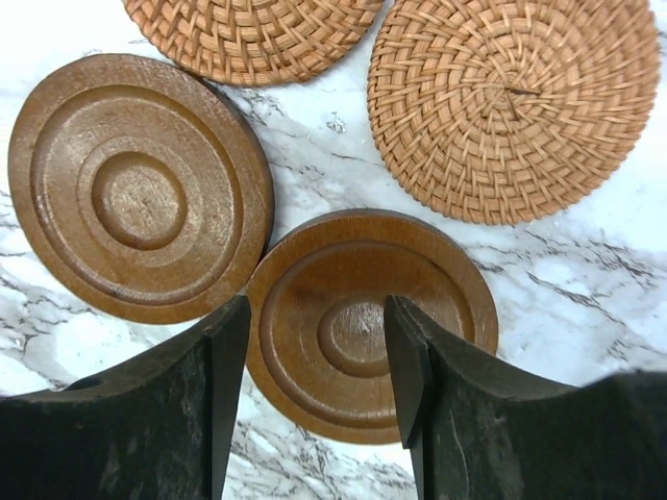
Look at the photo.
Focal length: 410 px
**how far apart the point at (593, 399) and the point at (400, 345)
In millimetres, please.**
Roughly 81 mm.

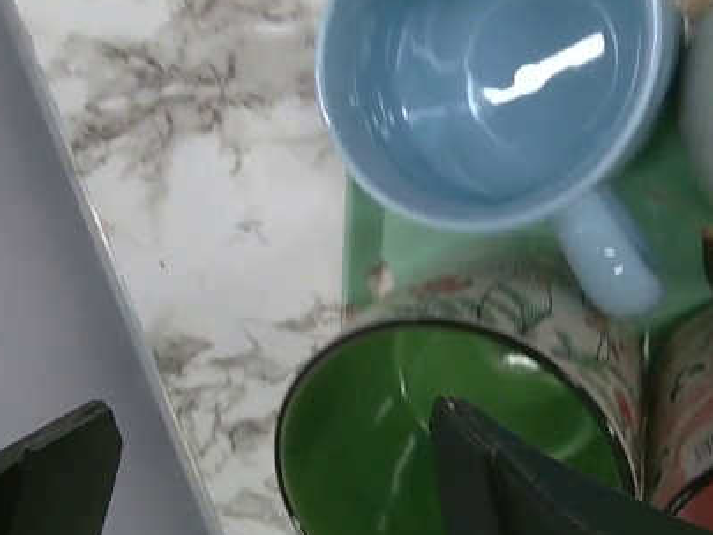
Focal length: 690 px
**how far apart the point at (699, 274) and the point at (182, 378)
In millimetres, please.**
Roughly 244 mm.

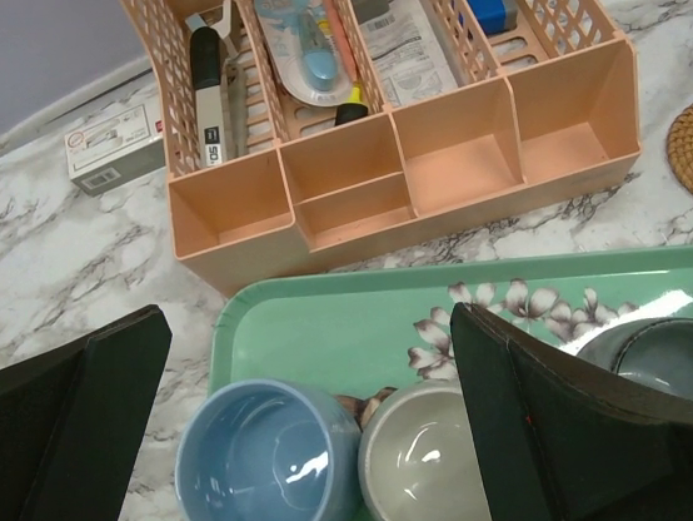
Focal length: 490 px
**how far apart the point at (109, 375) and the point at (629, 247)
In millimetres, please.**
Roughly 362 mm.

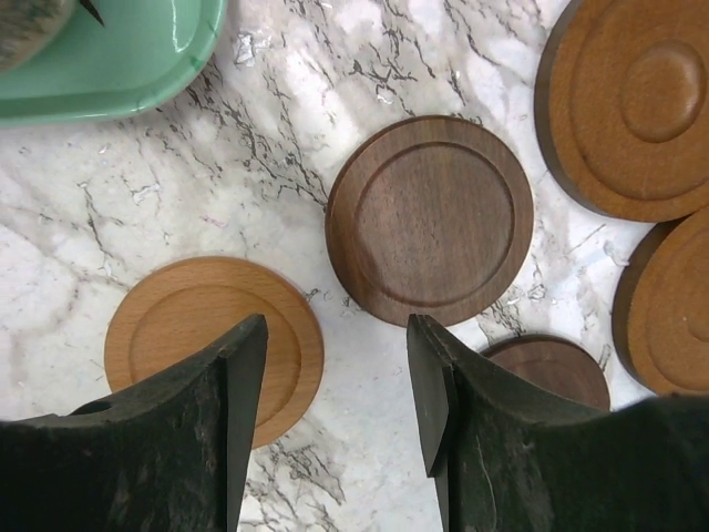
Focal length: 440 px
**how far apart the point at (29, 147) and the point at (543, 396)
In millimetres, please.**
Roughly 187 mm.

